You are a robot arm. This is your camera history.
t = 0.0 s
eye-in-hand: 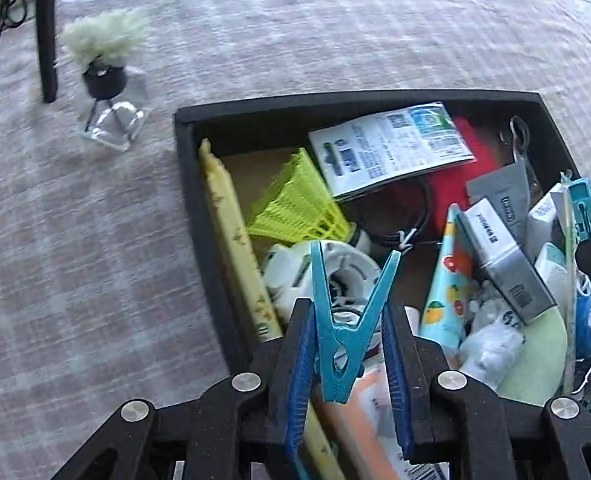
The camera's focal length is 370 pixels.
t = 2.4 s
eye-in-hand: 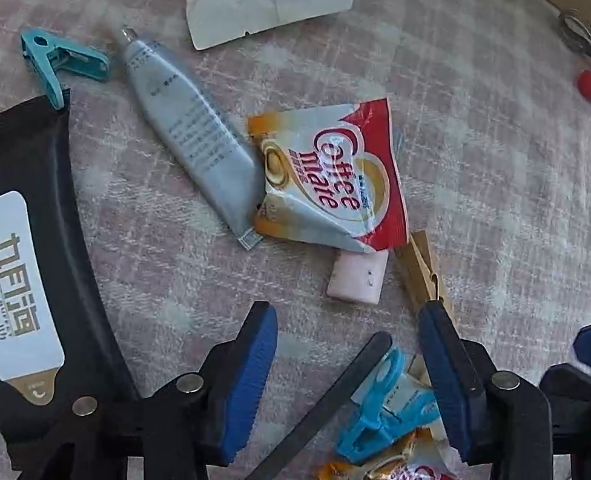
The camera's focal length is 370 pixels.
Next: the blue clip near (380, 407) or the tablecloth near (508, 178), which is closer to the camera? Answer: The blue clip
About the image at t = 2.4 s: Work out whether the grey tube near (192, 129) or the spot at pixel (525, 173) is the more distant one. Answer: The spot at pixel (525, 173)
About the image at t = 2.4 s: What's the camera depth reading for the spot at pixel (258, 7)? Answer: 5.5 in
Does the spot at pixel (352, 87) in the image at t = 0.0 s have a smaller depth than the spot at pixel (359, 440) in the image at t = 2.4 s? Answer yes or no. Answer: No
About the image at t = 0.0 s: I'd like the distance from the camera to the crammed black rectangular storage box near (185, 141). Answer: 8.1 in
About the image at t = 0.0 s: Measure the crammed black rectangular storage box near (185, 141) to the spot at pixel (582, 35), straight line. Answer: 32.2 in
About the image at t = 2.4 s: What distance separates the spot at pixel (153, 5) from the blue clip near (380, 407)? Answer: 8.1 in
